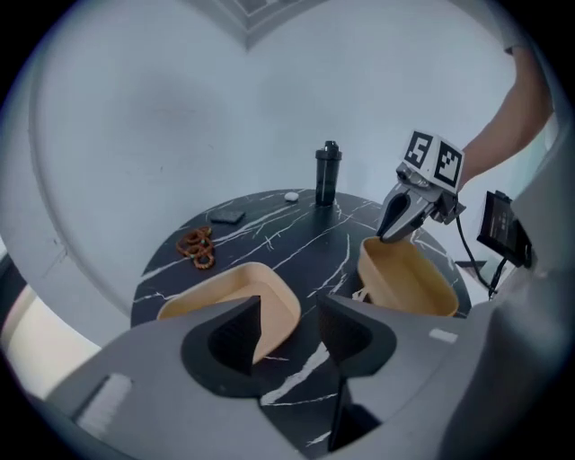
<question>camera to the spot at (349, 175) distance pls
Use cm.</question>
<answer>77.1cm.</answer>
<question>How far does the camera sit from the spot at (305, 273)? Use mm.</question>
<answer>235mm.</answer>
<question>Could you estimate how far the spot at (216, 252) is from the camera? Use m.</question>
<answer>0.289m.</answer>
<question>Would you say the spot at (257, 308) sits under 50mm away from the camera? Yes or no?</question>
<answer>No.</answer>
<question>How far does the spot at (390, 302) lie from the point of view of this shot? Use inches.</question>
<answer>4.8in.</answer>
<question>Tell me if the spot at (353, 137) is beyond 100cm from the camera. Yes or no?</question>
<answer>No.</answer>
